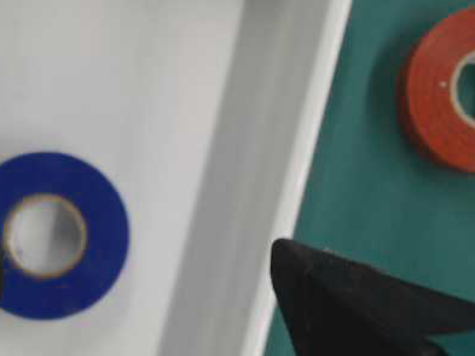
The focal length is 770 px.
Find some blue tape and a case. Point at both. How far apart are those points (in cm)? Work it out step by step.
Blue tape: pixel (99, 246), depth ≈ 33.9 cm
Case: pixel (284, 182), depth ≈ 32.1 cm
Difference in the image plane ≈ 8.2 cm
Depth difference = 33.9 - 32.1 = 1.8 cm
Straight-line distance = √(difference in the image plane² + depth difference²) = √(8.2² + 1.8²) = 8.4 cm
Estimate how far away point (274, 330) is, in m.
0.359
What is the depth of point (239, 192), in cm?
35.4
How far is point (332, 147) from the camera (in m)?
0.359
